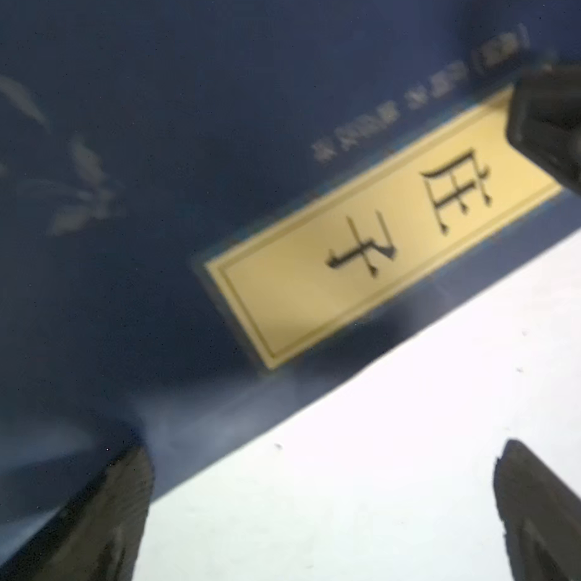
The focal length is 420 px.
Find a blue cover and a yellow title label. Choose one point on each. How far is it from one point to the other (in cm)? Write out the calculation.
Blue cover: pixel (59, 61), depth ≈ 7.0 cm
Yellow title label: pixel (356, 247), depth ≈ 9.6 cm
Gap in the image plane ≈ 6.0 cm
Depth gap = 9.6 − 7.0 = 2.6 cm
Distance = √(gap in the image plane² + depth gap²) = √(6.0² + 2.6²) = 6.5 cm
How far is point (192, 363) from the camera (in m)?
0.10
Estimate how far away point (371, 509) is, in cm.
14.3
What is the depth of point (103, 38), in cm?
7.1
